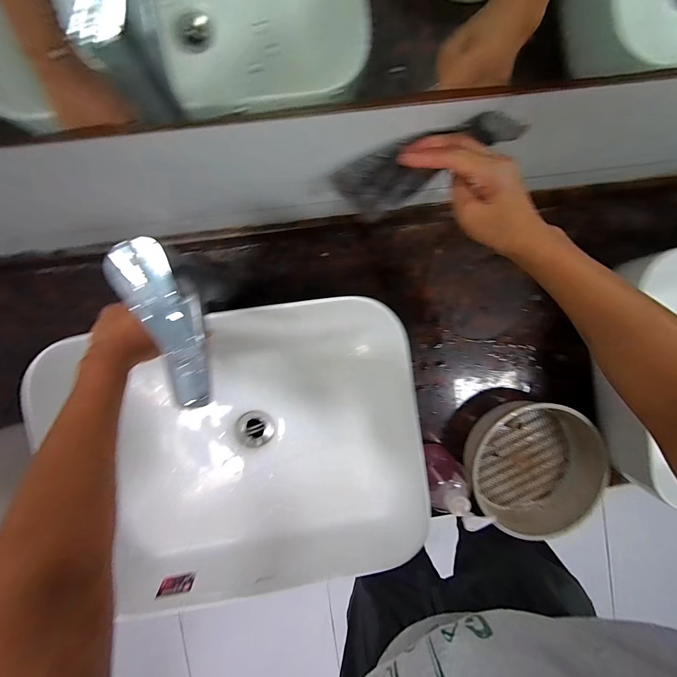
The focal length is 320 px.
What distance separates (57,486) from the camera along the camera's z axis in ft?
0.809

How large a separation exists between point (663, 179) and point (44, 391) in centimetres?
97.9

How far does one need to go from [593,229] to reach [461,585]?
0.699 metres

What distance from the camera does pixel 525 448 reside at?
0.589 metres

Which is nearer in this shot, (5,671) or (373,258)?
(5,671)

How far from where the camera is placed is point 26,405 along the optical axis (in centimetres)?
40.1

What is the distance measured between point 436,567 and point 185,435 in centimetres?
60.6

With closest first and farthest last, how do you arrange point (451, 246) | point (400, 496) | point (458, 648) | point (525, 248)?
point (458, 648), point (525, 248), point (400, 496), point (451, 246)

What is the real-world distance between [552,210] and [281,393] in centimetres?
57.6

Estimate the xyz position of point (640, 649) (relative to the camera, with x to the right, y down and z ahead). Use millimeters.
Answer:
(176, 181, 183)

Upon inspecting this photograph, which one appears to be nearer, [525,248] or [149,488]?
[525,248]

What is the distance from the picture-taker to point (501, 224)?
29.8cm

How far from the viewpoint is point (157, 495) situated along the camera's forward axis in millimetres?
503

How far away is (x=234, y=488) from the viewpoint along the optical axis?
529 millimetres

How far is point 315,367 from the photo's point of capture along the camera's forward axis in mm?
522

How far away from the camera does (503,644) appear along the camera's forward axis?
0.214 m

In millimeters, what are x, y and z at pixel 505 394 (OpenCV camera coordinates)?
(321, 107, 606)

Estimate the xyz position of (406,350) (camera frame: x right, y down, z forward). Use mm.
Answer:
(93, 16, 428)

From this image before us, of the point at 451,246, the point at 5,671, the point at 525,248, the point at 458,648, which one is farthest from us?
the point at 451,246

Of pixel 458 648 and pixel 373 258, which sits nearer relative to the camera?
pixel 458 648

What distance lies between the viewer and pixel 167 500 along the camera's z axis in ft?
1.655

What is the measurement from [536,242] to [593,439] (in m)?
0.438

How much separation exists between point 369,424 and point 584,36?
0.665 m
